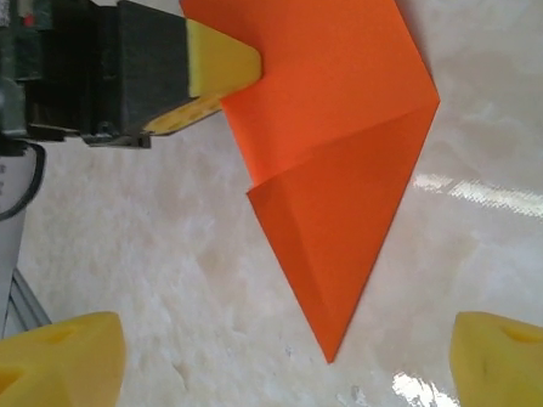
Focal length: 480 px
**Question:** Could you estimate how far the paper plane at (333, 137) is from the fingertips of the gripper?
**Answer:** 13 cm

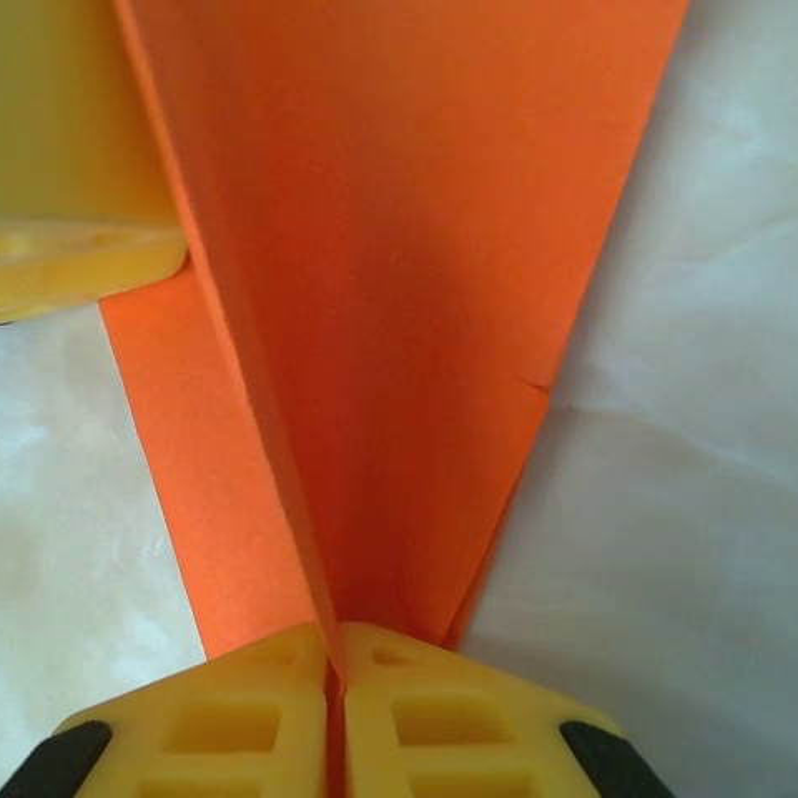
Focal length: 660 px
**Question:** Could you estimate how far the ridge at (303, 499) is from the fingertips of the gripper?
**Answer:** 2 cm

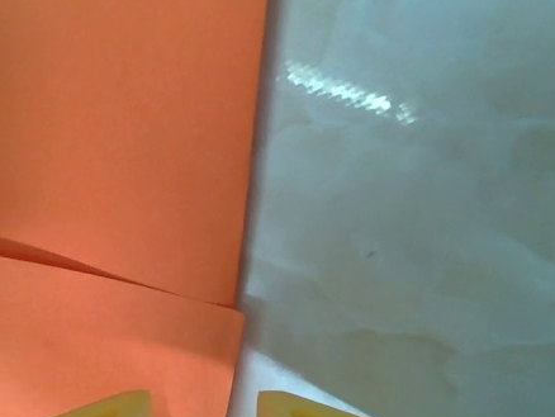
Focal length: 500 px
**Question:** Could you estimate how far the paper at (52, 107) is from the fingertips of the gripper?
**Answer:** 7 cm

